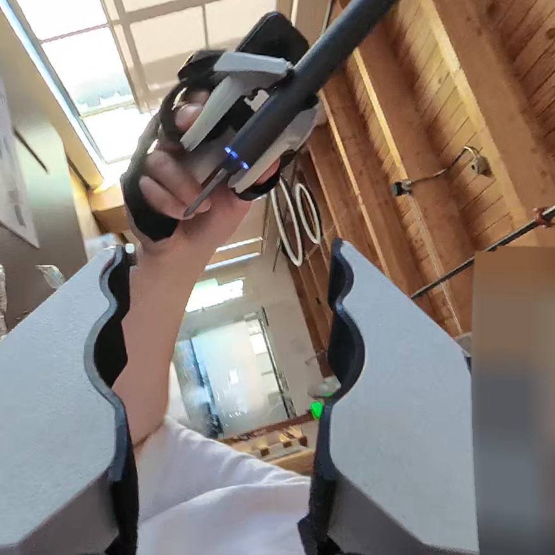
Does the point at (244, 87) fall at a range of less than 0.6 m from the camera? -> Yes.
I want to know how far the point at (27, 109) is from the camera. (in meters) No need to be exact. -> Approximately 0.90 m.
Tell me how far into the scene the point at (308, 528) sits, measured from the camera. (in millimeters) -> 406 mm, roughly.
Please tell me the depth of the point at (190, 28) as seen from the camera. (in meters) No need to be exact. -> It's roughly 5.00 m from the lens.
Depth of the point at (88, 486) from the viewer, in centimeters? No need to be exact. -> That's 7 cm.
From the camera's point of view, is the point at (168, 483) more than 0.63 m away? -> No.
